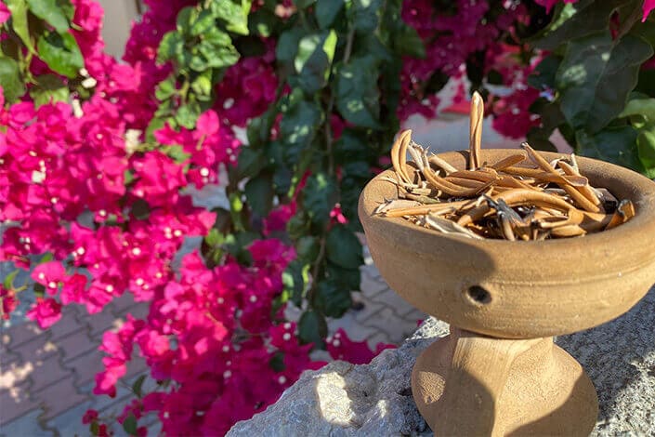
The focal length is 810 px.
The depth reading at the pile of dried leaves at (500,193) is 34.6 cm.
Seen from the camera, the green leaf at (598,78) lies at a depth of 46.9 cm.
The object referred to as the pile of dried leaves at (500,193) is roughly 10.8 cm long.
